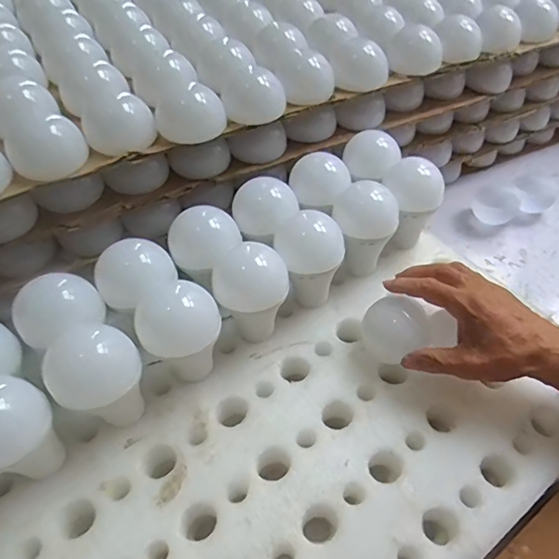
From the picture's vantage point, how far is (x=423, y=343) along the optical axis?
416 millimetres

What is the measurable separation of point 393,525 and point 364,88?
1.479 feet

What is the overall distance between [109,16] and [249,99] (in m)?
0.23

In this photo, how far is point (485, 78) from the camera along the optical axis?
64.6cm

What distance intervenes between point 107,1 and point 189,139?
0.27 meters

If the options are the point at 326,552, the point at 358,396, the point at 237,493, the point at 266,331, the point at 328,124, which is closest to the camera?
the point at 326,552

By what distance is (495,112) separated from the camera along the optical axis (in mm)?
700

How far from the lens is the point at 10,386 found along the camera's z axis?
1.200ft

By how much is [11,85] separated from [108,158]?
0.12 metres

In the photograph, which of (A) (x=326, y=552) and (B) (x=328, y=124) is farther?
(B) (x=328, y=124)

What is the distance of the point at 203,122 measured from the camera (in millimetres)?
502

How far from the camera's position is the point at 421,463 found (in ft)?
1.25

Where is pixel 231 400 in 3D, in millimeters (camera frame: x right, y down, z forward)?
(-41, 110, 434)

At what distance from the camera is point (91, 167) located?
1.593 feet

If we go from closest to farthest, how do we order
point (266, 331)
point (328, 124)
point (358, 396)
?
point (358, 396), point (266, 331), point (328, 124)

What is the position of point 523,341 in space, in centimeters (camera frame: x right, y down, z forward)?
(19.5, 5.0, 36.6)

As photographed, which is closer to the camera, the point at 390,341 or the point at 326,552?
the point at 326,552

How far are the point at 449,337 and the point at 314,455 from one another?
6.03 inches

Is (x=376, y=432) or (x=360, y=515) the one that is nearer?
(x=360, y=515)

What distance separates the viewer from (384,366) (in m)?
0.44

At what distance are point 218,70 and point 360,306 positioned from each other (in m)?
0.29

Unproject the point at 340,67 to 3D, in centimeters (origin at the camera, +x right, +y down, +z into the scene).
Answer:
(7.0, -23.5, 56.0)

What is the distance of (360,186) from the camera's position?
498mm
